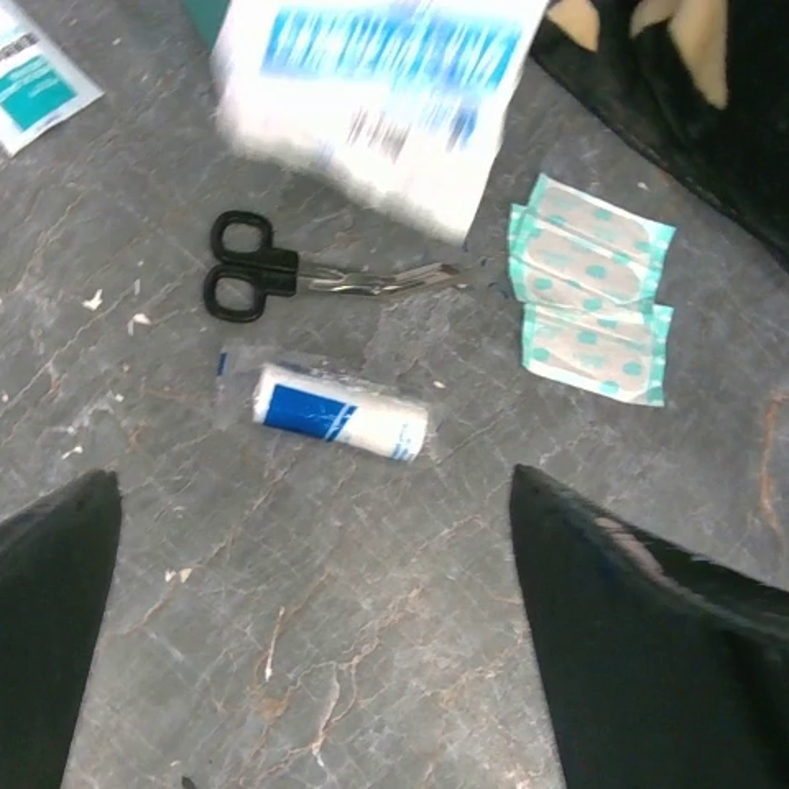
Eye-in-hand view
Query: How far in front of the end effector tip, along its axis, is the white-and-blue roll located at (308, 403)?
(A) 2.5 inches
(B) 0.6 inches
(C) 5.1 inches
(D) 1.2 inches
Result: (C) 5.1 inches
